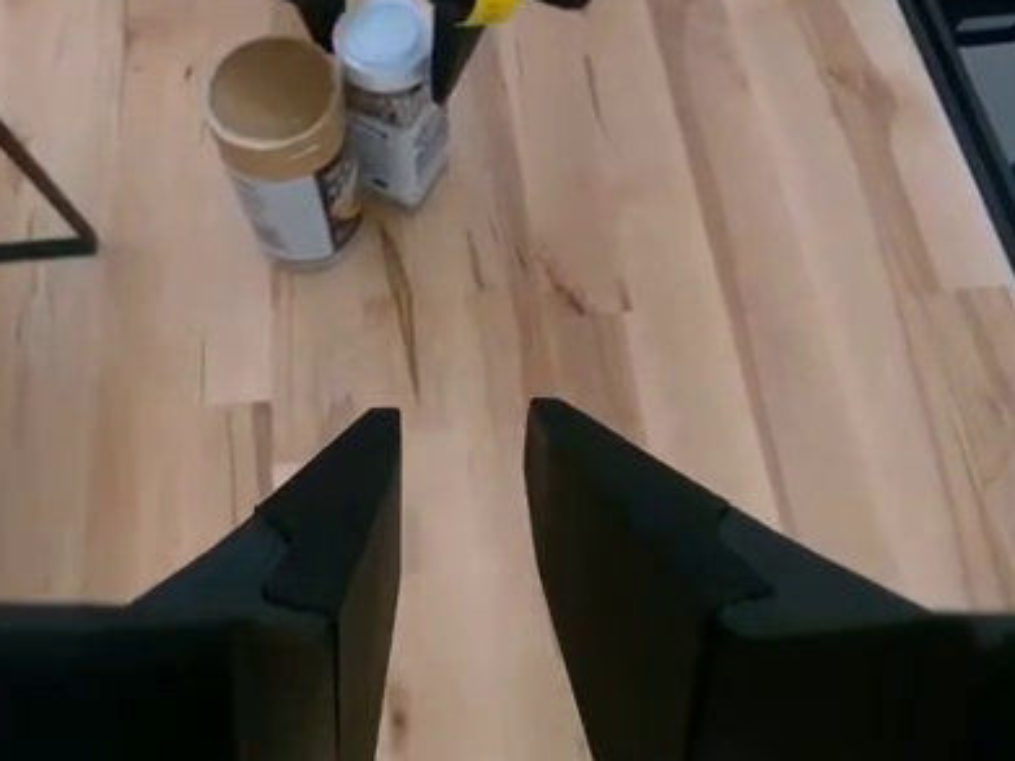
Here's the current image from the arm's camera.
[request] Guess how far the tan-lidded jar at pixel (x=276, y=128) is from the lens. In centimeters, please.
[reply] 33.9 cm
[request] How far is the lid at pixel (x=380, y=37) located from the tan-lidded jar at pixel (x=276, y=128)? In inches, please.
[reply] 2.4 in
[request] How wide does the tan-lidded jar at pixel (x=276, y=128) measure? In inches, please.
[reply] 2.0 in
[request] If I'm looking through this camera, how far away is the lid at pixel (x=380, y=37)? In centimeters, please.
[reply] 35.6 cm
